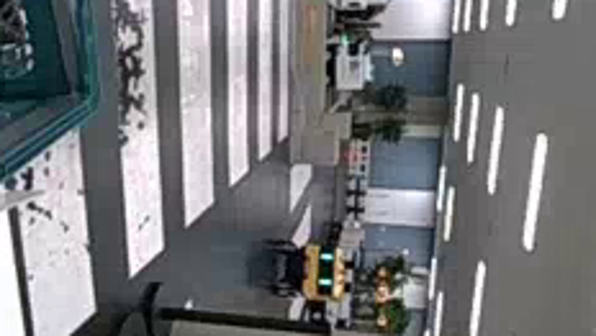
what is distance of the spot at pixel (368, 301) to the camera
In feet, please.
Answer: 34.2 feet
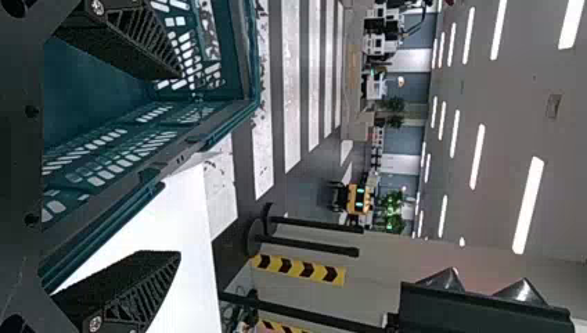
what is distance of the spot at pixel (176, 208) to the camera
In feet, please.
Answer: 1.5 feet
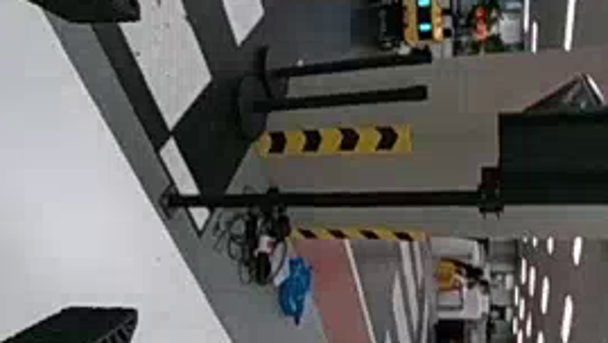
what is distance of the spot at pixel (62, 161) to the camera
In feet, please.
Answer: 1.5 feet
